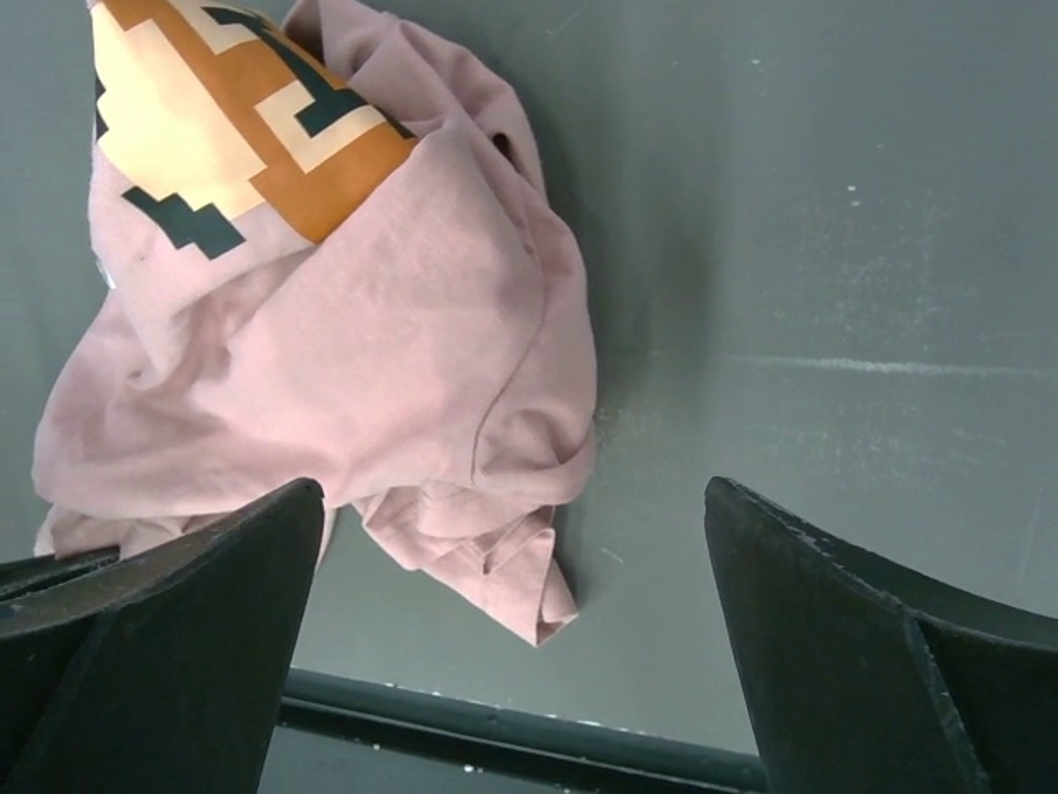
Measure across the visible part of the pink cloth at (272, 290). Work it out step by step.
Physical size ≈ 15.8 cm
Edge pixels: (99, 259), (592, 349)
Size in pixels = √((592 − 99)² + (349 − 259)²) = 501 px
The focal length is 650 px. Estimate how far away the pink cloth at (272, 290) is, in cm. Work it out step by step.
Depth = focal length × physical size ÷ size in pixels = 650 × 15.8 ÷ 501 = 20.5 cm
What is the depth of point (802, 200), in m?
0.223
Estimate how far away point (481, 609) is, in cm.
30.5
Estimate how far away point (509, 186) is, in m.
0.203
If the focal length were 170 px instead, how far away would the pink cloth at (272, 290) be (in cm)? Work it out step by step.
Depth = focal length × physical size ÷ size in pixels = 170 × 15.8 ÷ 501 = 5.4 cm
